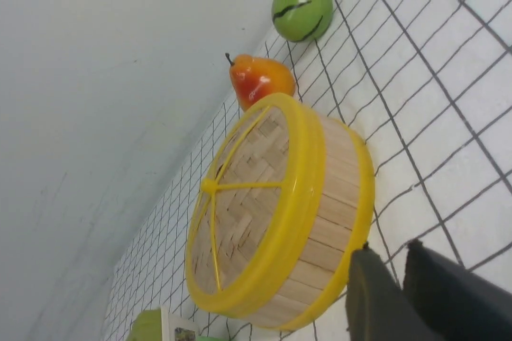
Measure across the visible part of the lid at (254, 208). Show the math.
Physical size: about 20.5 cm
Edges: (225, 314), (286, 95)
Size in the image = sqrt((286 - 225)^2 + (314 - 95)^2) = 227 px
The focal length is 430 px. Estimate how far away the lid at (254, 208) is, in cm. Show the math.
Depth = focal length * physical size / size in the image = 430 * 20.5 / 227 = 38.8 cm
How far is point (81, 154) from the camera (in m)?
0.86
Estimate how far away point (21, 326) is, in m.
1.10
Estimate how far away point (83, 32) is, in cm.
73.4
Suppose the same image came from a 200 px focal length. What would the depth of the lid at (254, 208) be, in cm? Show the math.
Depth = focal length * physical size / size in the image = 200 * 20.5 / 227 = 18.1 cm
